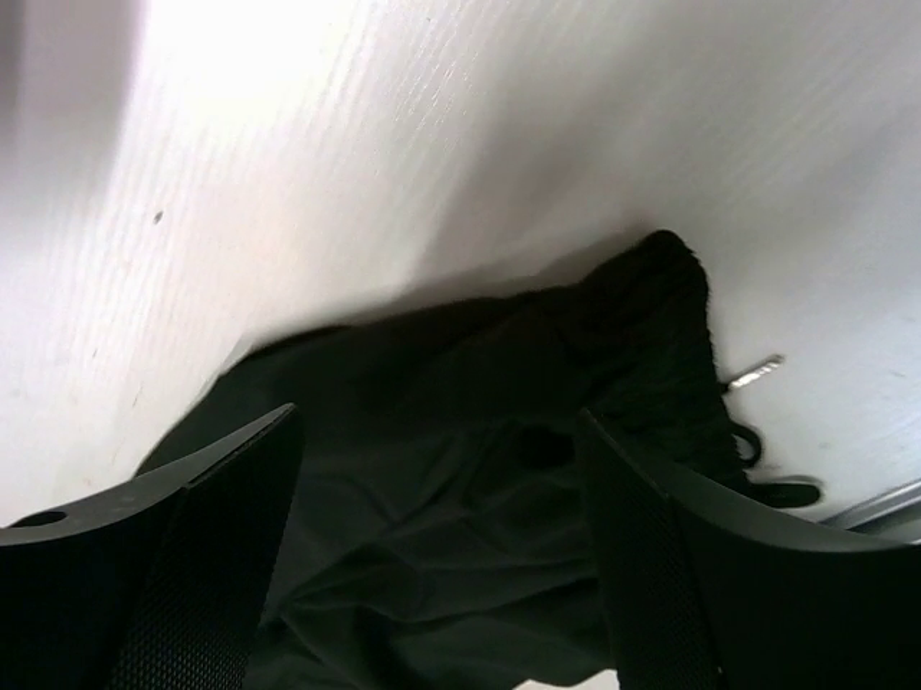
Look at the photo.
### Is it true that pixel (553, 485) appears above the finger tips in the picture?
no

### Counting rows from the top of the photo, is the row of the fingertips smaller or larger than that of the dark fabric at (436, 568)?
smaller

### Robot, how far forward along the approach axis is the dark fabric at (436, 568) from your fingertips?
about 11 mm

